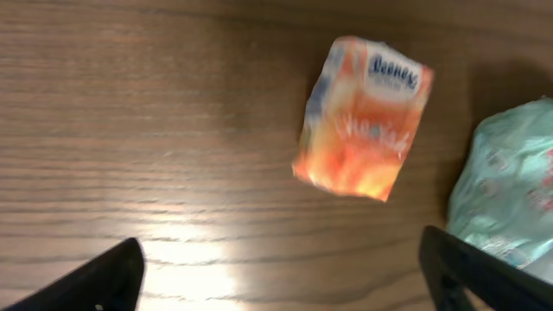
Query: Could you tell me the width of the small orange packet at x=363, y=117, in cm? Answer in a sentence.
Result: The width of the small orange packet at x=363, y=117 is 5.6 cm.
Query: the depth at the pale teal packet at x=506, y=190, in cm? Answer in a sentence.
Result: The pale teal packet at x=506, y=190 is at a depth of 15.3 cm.
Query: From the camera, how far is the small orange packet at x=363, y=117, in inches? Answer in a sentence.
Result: The z-distance from the camera to the small orange packet at x=363, y=117 is 5.4 in.
